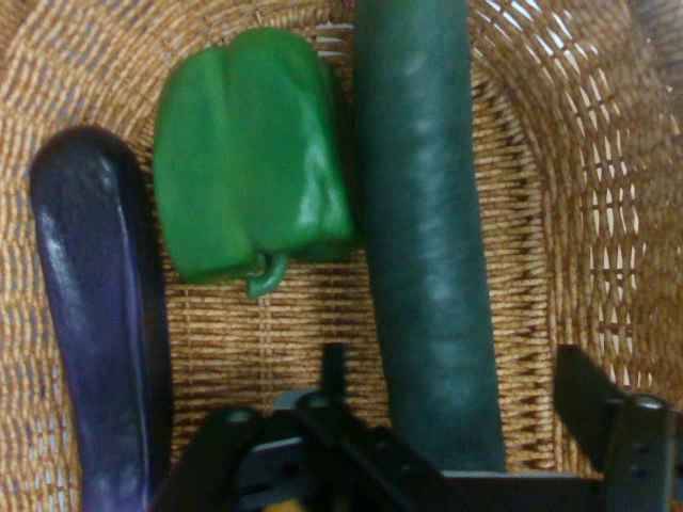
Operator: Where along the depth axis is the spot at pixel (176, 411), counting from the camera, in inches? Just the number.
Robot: 10.9
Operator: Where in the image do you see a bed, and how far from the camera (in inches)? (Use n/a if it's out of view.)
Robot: n/a
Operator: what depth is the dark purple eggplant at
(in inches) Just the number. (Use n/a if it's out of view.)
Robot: 9.4
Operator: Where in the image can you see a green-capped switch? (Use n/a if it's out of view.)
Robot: n/a
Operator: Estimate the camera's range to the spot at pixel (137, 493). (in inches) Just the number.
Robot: 9.5
